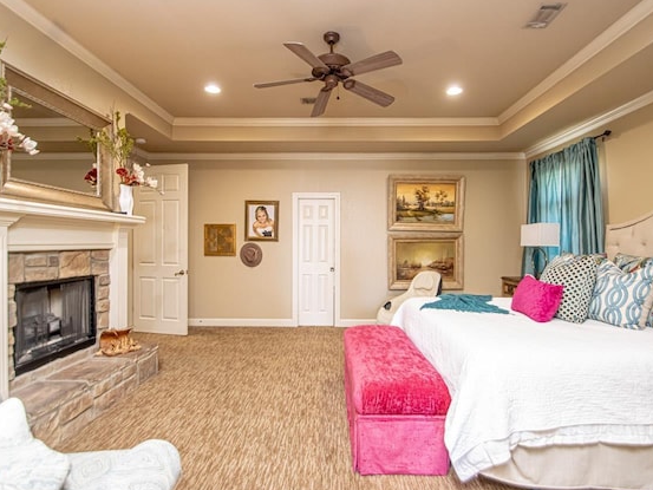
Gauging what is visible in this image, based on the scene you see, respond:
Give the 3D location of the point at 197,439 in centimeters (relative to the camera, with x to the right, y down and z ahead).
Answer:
(-82, 124, 228)

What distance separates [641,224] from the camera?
282 cm

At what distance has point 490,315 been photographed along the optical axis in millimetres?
2522

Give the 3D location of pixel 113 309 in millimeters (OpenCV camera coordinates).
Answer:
(-1957, 598, 3285)

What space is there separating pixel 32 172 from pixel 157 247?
2.38 m

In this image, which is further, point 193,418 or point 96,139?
point 96,139

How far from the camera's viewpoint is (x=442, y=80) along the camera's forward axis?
3.46m

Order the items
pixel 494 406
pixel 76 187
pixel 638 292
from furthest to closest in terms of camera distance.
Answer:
1. pixel 76 187
2. pixel 638 292
3. pixel 494 406

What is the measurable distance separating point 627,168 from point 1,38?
5.06 m

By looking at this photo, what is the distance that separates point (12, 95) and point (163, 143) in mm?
2384

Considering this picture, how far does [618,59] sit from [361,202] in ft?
10.5

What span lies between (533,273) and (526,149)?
1.74 metres

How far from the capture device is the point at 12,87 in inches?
91.7

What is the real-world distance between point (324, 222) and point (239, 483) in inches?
148

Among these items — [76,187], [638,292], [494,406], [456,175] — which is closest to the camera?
[494,406]

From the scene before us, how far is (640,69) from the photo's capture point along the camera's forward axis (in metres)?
2.65

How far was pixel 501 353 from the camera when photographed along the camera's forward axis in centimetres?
176

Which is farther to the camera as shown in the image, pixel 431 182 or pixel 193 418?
pixel 431 182

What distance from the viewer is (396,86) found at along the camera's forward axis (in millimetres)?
3598

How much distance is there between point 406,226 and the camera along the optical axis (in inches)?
204

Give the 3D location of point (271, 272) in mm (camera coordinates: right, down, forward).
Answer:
(-821, 401, 5266)

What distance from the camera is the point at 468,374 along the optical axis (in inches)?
69.0

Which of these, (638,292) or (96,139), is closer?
(638,292)
